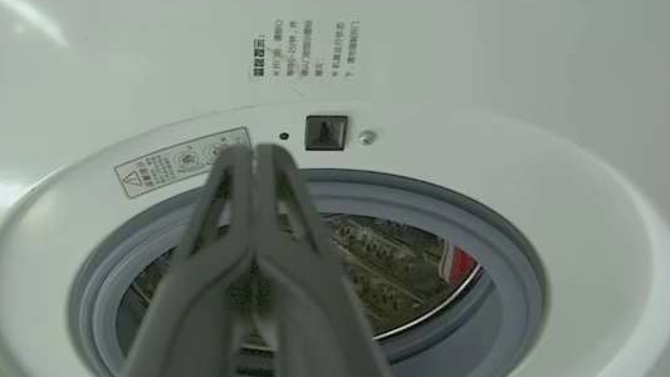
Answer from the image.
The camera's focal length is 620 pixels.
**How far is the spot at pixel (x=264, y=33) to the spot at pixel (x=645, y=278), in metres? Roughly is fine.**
Roughly 0.32 metres.

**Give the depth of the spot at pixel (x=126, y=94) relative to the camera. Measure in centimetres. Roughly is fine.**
Roughly 28 centimetres.

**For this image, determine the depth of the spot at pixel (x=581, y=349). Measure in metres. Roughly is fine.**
Roughly 0.52 metres.

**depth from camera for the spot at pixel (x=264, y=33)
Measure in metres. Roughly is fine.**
Roughly 0.26 metres.

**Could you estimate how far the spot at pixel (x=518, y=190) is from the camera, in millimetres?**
Roughly 378 millimetres.

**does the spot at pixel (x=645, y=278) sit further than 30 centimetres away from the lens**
Yes.

